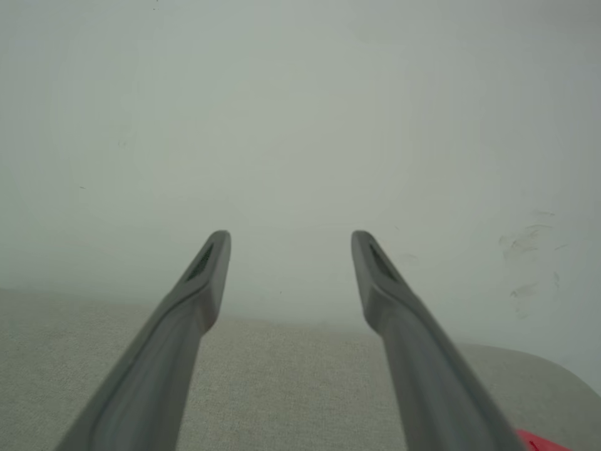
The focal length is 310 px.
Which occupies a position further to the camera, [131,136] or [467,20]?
[131,136]

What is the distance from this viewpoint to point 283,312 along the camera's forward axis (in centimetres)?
62.2

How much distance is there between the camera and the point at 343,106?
511 mm

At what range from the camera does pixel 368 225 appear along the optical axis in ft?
1.82

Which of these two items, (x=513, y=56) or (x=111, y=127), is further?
(x=111, y=127)

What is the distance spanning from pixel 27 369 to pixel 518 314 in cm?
74.5

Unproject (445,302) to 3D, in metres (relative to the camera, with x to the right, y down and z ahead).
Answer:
(0.266, 0.141, 0.574)

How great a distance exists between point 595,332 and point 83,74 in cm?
106.4

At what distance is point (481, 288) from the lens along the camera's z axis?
559 millimetres

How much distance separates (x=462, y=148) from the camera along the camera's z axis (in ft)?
1.65

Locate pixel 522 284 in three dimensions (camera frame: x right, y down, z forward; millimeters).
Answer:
(390, 104, 547)

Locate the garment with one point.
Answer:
[539,442]

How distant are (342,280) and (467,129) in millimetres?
332

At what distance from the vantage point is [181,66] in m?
0.53

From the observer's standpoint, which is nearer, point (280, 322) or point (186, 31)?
point (186, 31)

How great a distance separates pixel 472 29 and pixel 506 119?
5.83 inches

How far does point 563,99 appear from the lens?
1.536 feet

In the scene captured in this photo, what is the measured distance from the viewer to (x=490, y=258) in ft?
1.78
